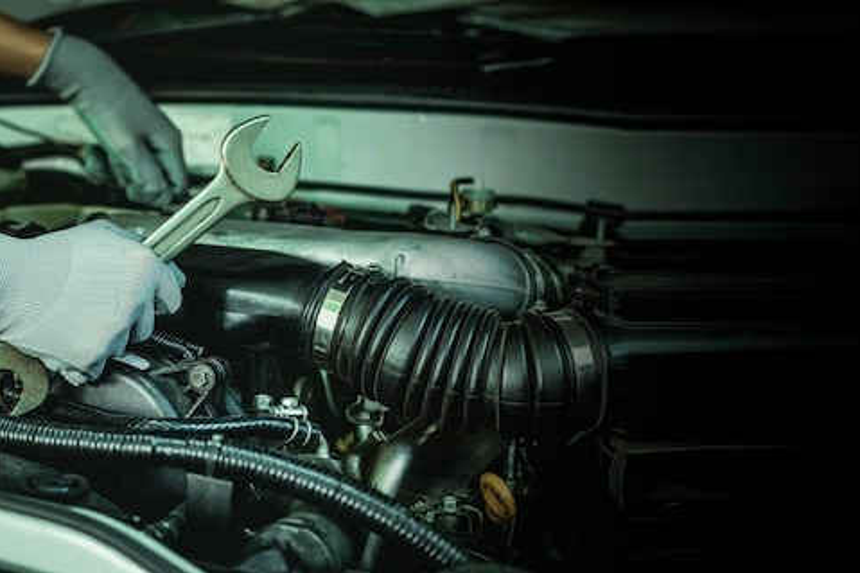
Input: If I'm looking through this camera, how far away is the white glove at (61, 293)?
(A) 1.318 m
(B) 0.621 m
(C) 0.293 m
Output: (B)
Input: What's the z-distance of the black plastic tube at (218, 464) from the camera?
(A) 0.269 m
(B) 1.121 m
(C) 0.549 m
Output: (C)
Input: The hose clamp at (333, 315) is how far from the camera?
(A) 0.403 m
(B) 0.976 m
(C) 0.627 m
Output: (C)
Input: Compute the depth of the open-end wrench at (164, 245) in camera coordinates.
(A) 0.230 m
(B) 1.058 m
(C) 0.636 m
(D) 0.382 m
Output: (C)
Input: What distance is there between the white glove at (61, 293) and the black plastic tube at (218, 464)?
(A) 0.161 m
(B) 0.107 m
(C) 0.072 m
(D) 0.242 m
Output: (A)
Input: Range to point (438, 333)?
(A) 0.406 m
(B) 0.600 m
Output: (B)
